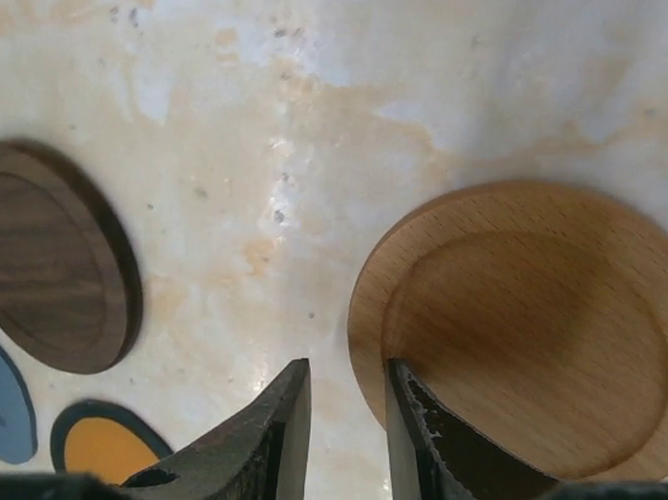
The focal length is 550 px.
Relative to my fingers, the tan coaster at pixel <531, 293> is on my right.
